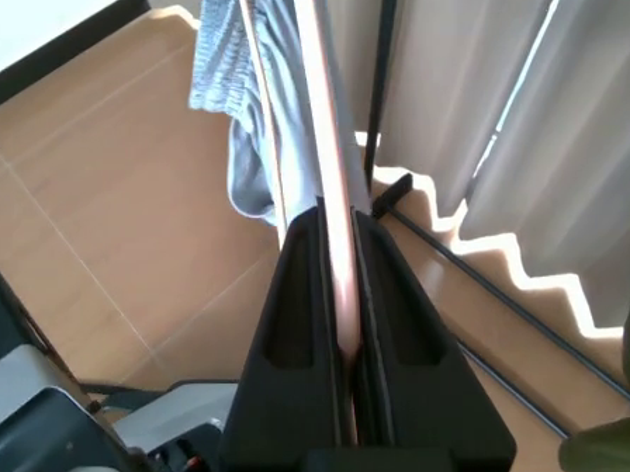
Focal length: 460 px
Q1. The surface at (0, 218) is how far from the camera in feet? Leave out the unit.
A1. 4.2

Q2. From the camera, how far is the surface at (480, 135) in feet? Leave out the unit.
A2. 3.1

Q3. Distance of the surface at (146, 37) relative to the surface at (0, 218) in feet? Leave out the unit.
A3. 2.5

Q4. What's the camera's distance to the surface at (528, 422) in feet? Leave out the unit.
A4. 3.3

